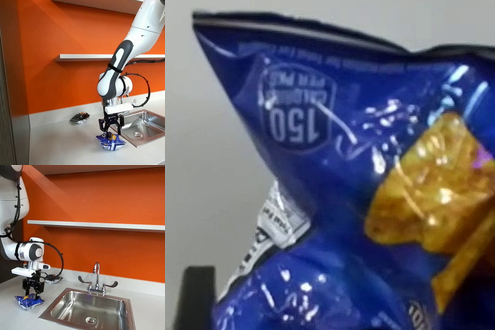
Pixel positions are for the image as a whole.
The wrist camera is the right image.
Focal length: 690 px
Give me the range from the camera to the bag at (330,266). 16.6 cm
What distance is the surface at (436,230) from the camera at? 14.5 cm
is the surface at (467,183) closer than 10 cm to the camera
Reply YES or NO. NO
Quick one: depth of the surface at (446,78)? 15.6 cm
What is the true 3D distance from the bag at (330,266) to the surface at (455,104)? 4.7 cm
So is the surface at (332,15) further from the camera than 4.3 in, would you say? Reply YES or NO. YES
